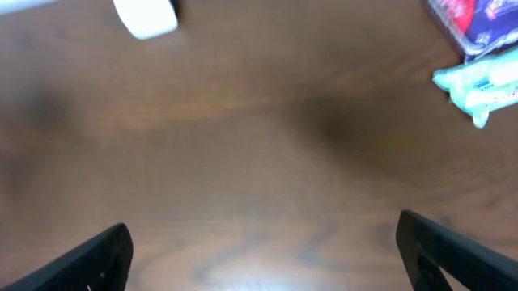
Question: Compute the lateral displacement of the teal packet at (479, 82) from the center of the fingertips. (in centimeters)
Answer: 27.9 cm right.

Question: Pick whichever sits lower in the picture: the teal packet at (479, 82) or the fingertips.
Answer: The fingertips are lower in the picture.

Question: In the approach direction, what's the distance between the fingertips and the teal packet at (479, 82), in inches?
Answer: 10.3 in along the approach axis.

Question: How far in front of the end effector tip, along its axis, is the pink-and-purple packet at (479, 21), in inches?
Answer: About 11.4 in, forward only.

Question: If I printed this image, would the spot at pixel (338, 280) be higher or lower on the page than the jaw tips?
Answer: The spot at pixel (338, 280) is lower in the image.

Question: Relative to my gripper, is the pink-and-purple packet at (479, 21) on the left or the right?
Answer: Right, no doubt.

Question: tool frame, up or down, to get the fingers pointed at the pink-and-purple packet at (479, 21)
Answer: Move the gripper up.

